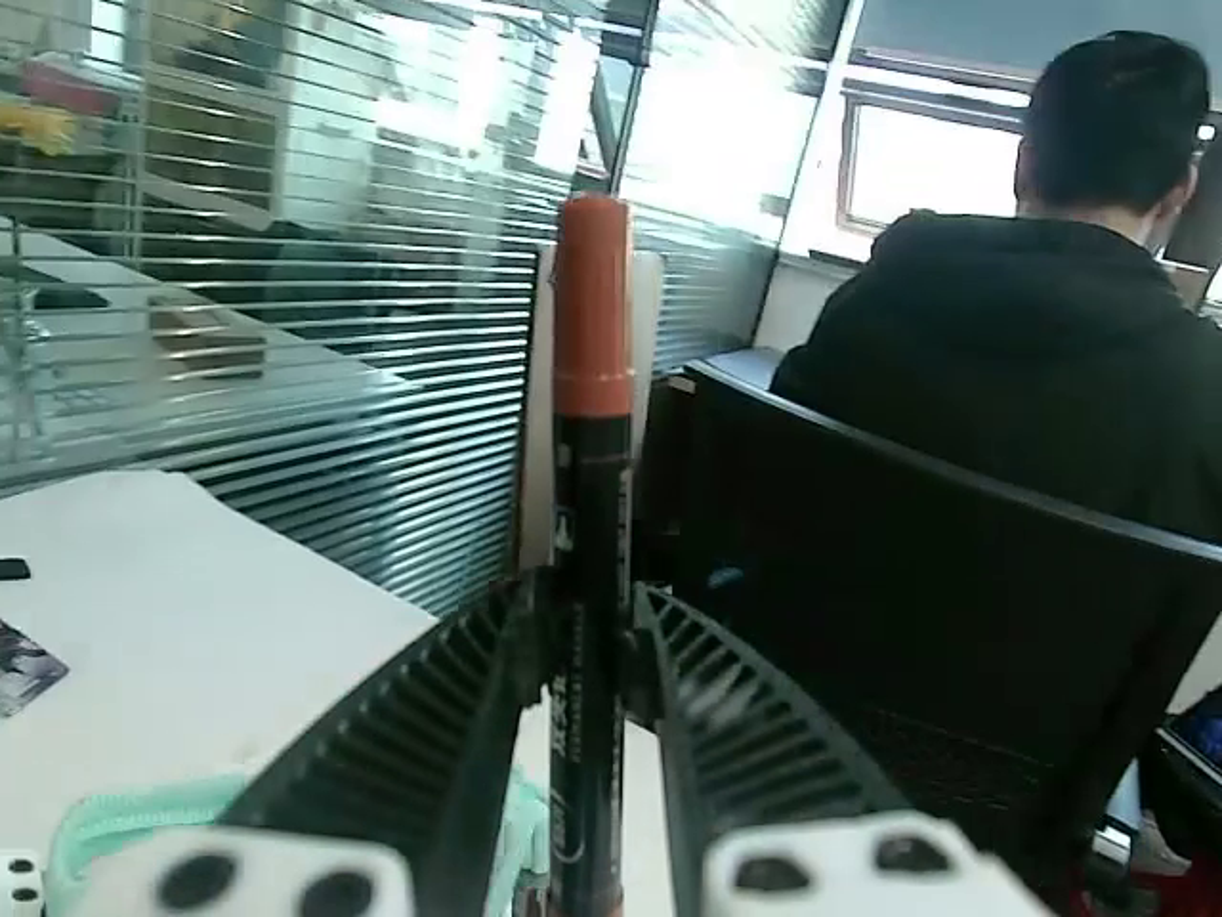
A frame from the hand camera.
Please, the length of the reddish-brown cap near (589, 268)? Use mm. About 29 mm.
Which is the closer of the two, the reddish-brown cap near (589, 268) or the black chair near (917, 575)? The reddish-brown cap.
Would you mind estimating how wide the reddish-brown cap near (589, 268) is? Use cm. About 1.0 cm.
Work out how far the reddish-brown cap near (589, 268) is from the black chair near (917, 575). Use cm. About 65.9 cm.
